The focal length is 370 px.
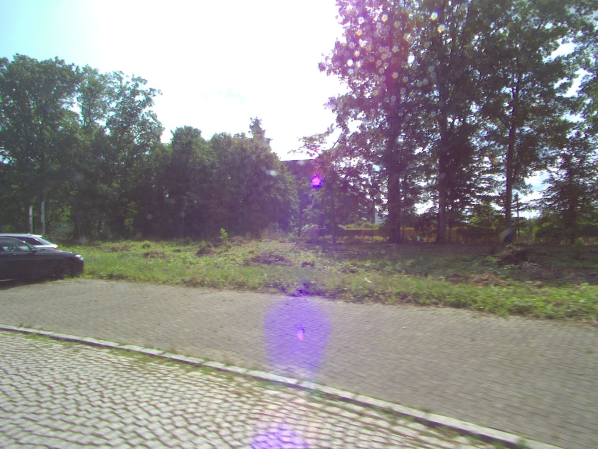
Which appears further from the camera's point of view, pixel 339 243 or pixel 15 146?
pixel 15 146

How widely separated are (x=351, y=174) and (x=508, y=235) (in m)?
17.8

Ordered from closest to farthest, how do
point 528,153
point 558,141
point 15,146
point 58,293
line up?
point 58,293 → point 528,153 → point 558,141 → point 15,146

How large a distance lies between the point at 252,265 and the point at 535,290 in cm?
814

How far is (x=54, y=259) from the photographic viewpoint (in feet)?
39.2

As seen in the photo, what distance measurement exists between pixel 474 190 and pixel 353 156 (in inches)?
669

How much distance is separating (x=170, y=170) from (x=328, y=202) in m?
36.1

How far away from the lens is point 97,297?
895 centimetres

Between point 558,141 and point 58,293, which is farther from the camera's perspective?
point 558,141

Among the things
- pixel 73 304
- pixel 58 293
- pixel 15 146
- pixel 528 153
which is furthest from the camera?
pixel 15 146

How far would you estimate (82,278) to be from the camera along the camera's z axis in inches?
461

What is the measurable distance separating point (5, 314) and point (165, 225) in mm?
54555

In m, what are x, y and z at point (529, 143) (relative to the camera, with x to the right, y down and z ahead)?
(19.76, -6.68, 31.30)

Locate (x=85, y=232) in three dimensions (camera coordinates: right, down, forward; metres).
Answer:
(-29.47, 1.02, 51.02)

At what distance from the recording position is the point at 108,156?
5165 cm

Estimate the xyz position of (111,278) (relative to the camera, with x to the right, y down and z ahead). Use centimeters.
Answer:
(-614, 170, 1213)

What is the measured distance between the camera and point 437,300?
7794 millimetres

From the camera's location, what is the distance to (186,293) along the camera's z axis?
30.9 ft

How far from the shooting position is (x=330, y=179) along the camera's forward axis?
144 ft

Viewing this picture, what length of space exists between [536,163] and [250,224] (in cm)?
3642

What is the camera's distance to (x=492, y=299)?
738 cm

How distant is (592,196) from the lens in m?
31.6

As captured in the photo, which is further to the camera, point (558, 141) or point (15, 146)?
point (15, 146)
